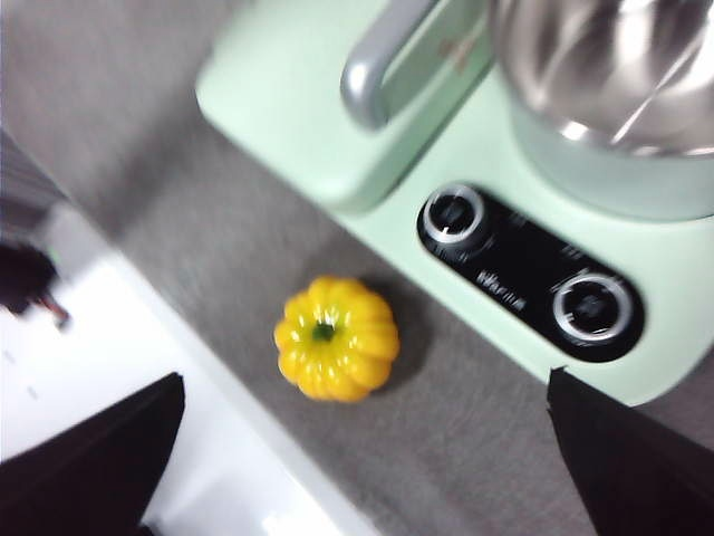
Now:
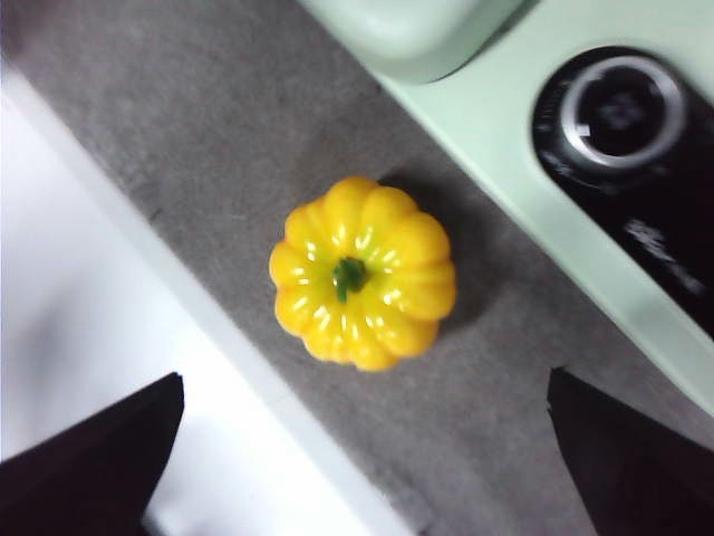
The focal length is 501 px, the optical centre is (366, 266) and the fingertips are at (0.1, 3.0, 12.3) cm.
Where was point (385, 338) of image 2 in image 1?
[350, 372]
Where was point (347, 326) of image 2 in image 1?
[324, 368]
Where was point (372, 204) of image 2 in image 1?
[335, 287]
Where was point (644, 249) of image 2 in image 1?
[489, 289]
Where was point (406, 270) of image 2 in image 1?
[358, 322]
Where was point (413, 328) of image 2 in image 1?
[369, 363]
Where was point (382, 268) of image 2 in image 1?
[343, 324]
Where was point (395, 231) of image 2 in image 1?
[351, 302]
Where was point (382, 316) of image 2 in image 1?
[347, 356]
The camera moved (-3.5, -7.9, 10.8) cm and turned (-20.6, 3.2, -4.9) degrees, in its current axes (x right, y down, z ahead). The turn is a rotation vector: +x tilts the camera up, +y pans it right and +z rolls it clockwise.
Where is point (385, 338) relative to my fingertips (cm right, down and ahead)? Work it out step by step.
In image 1: (350, 372)
Lens distortion: small
With the camera's turn undone = (350, 372) rotated by (20.6, -3.2, 4.9) degrees = (321, 187)
Parallax in y = 187 − 338 = -151 px
Pixels from centre = 187 − 266 = -79 px
Depth = (focal length × move down − pixels from centre × move ahead) / parallax = (501 × (-7.9) − (-79) × 10.8) / (-151) = (-3957.9 − (-853.2)) / (-151) = -3104.7 / (-151) = 20.6 cm
Right of the camera = (x − centre x) × depth / focal length = (385 − 366) × 20.6 / 501 = 0.8 cm
Down from the camera = (y − centre y) × depth / focal length = (338 − 266) × 20.6 / 501 = 3.0 cm
From the fingertips = (right, down, depth) − fingertips = (0.8, 3.0, 20.6) − (0.1, 3.0, 12.3) = (0.7, 0.0, 8.3) cm
Between the fingers? no
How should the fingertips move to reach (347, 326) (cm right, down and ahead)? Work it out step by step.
In image 1: (324, 368)
Lens distortion: small
With the camera's turn undone = (324, 368) rotated by (20.6, -3.2, 4.9) degrees = (295, 181)
Parallax in y = 181 − 326 = -145 px
Pixels from centre = 181 − 266 = -85 px
Depth = (focal length × move down − pixels from centre × move ahead) / parallax = (501 × (-7.9) − (-85) × 10.8) / (-145) = (-3957.9 − (-918)) / (-145) = -3039.9 / (-145) = 21.0 cm
Right of the camera = (x − centre x) × depth / focal length = (347 − 366) × 21.0 / 501 = -0.8 cm
Down from the camera = (y − centre y) × depth / focal length = (326 − 266) × 21.0 / 501 = 2.5 cm
From the fingertips = (right, down, depth) − fingertips = (-0.8, 2.5, 21.0) − (0.1, 3.0, 12.3) = (-0.9, -0.5, 8.7) cm
Between the fingers? no
